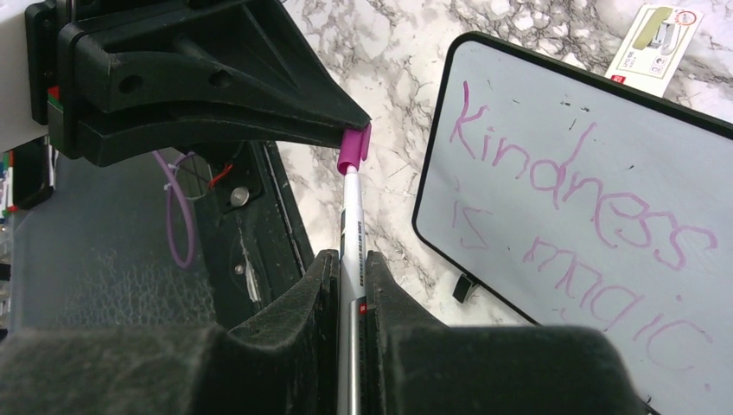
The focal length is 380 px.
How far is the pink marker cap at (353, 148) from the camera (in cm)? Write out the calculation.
True size ≈ 1.4 cm
Edges: (340, 146), (367, 151)
Size in pixels = √((367 - 340)² + (151 - 146)²) = 27 px
Distance from the camera = focal length × true size / size in pixels = 380 × 1.4 / 27 = 19.7 cm
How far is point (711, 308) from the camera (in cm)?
21.9
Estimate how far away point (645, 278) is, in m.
0.24
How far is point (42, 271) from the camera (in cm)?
61.5
